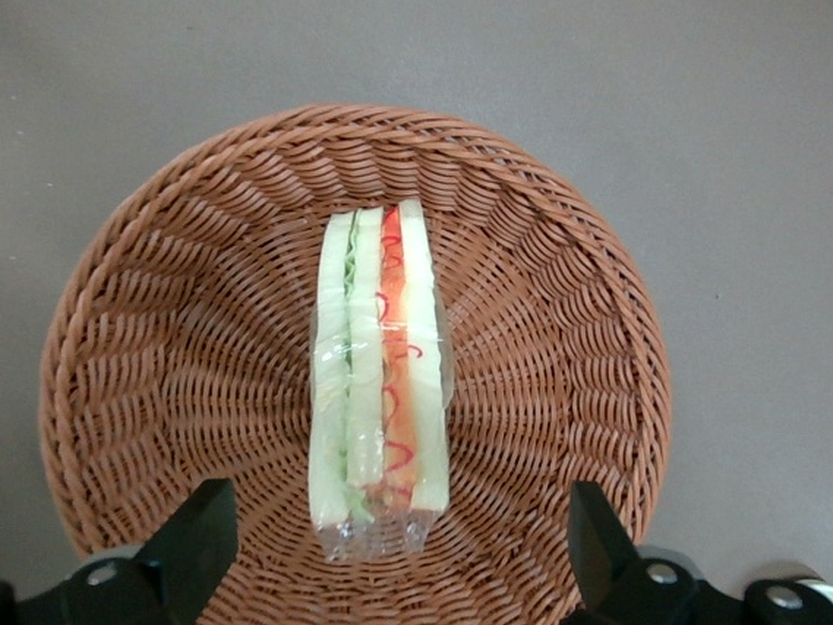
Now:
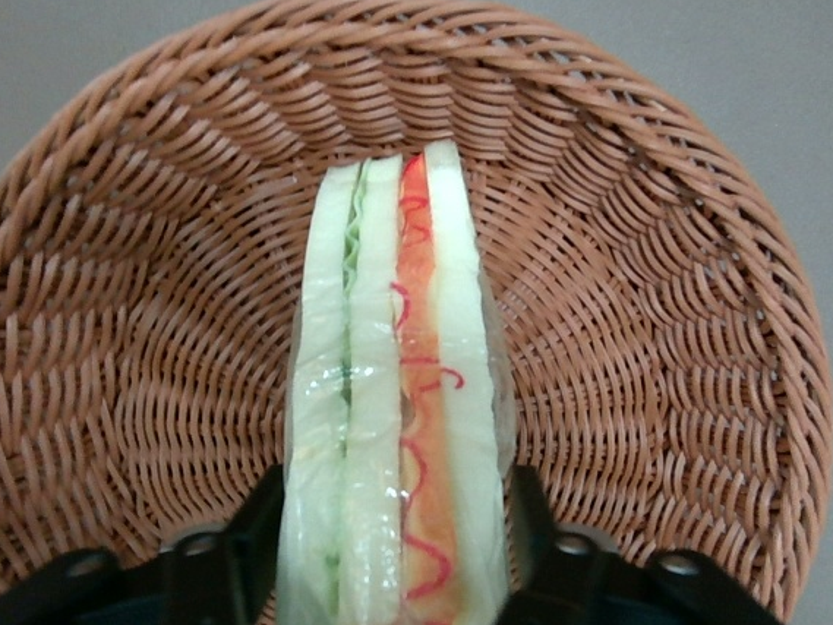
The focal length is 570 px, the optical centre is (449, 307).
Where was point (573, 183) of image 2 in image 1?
[501, 229]
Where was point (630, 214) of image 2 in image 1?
[539, 251]
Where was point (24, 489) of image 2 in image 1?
[101, 441]
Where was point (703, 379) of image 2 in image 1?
[592, 367]
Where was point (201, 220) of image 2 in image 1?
[235, 248]
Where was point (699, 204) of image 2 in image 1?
[579, 245]
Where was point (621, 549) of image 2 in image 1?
[538, 496]
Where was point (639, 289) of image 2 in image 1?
[549, 303]
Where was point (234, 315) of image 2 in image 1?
[258, 317]
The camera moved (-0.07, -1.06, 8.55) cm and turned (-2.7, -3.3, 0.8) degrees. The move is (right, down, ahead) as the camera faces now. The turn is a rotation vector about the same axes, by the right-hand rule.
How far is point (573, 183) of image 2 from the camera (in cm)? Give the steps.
In image 1: (501, 229)
Lens distortion: small
With the camera's turn undone = (501, 229) rotated by (2.7, 3.3, -0.8) degrees = (534, 200)
Disparity in x = 534 - 573 = -39 px
Pixels from centre = 534 - 449 = 85 px
Depth = (focal length * move right - pixels from centre * move ahead) / disparity = (570 * (-0.07) - 85 * 8.55) / (-39) = (-39.9 - 726.75) / (-39) = -766.65 / (-39) = 19.7 cm
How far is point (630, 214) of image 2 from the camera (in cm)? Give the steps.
In image 1: (539, 251)
Lens distortion: small
With the camera's turn undone = (539, 251) rotated by (2.7, 3.3, -0.8) degrees = (573, 221)
Disparity in x = 573 - 630 = -57 px
Pixels from centre = 573 - 449 = 124 px
Depth = (focal length * move right - pixels from centre * move ahead) / disparity = (570 * (-0.07) - 124 * 8.55) / (-57) = (-39.9 - 1060.2) / (-57) = -1100.1 / (-57) = 19.3 cm
